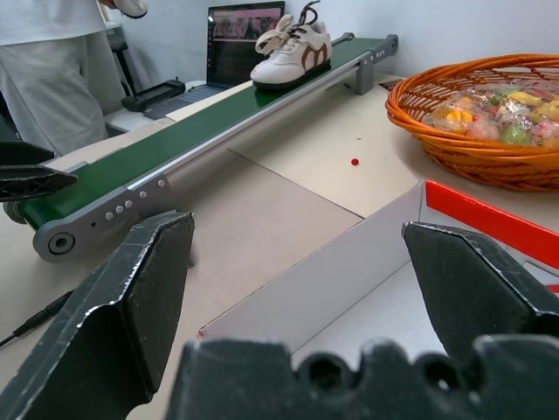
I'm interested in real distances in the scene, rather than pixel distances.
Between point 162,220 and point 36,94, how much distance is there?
1.042 metres

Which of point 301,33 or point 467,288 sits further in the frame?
point 301,33

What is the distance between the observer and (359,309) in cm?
27.3

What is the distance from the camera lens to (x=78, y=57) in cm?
92.7

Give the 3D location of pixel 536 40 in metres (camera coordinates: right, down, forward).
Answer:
(0.377, -0.246, 0.495)

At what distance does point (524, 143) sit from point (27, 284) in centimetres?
53.0

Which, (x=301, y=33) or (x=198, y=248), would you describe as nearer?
(x=198, y=248)

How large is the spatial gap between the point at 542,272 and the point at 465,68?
0.381 m

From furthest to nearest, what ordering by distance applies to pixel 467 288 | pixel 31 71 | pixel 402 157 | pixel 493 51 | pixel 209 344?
pixel 31 71
pixel 493 51
pixel 402 157
pixel 467 288
pixel 209 344

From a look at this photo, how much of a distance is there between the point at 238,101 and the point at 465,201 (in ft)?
1.150

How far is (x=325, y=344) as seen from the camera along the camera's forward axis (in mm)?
255

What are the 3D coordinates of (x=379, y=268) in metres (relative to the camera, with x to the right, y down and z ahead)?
(0.082, 0.046, 0.272)

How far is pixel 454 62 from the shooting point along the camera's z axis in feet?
1.953

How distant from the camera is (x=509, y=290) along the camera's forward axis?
0.064 meters

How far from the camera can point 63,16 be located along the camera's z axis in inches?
34.26

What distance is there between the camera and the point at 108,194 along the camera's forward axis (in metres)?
0.334

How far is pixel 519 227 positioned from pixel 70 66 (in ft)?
3.477

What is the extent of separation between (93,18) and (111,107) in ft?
0.795

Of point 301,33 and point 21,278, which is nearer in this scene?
point 21,278

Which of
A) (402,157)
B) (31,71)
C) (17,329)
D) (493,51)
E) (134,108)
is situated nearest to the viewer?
(17,329)

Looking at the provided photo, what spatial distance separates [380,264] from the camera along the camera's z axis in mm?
270

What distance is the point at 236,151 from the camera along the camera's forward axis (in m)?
0.520

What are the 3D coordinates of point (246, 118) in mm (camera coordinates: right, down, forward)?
(-38, -119, 447)
